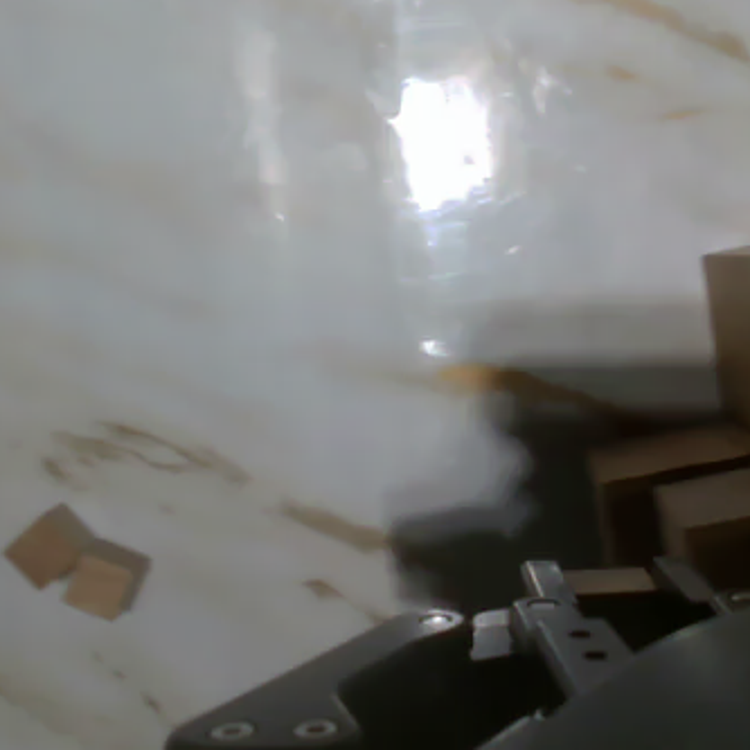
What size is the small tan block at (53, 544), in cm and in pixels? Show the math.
Actual size ≈ 2.9 cm
Edges: (25, 573), (77, 521)
Size in pixels = sqrt((77 - 25)^2 + (573 - 521)^2) = 74 px
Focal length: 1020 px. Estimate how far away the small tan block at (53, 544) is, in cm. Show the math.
Distance = focal length * actual size / size in pixels = 1020 * 2.9 / 74 = 40.0 cm
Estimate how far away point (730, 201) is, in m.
0.353
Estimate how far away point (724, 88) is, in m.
0.349
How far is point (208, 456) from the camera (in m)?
0.373
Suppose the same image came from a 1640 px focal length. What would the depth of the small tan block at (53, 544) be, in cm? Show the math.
Distance = focal length * actual size / size in pixels = 1640 * 2.9 / 74 = 64.3 cm
